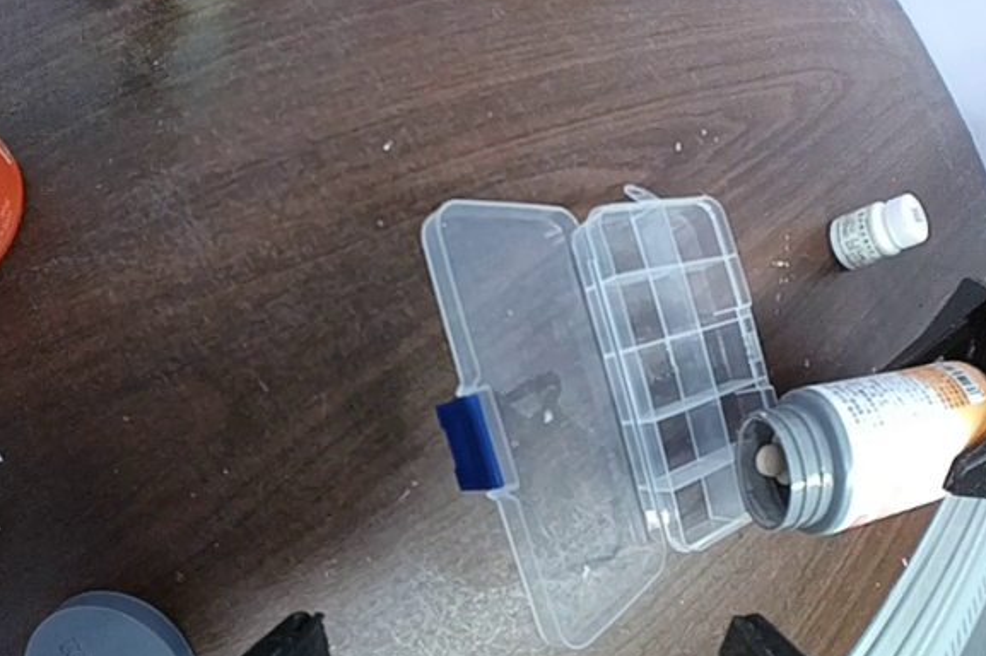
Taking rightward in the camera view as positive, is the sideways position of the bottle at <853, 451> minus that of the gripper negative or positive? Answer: positive
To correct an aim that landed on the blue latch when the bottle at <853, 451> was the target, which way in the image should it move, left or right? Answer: right
